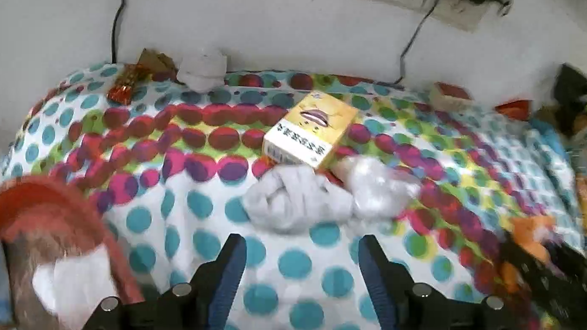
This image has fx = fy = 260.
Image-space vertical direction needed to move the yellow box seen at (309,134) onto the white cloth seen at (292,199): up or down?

Down.

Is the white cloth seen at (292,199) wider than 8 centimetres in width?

Nope.

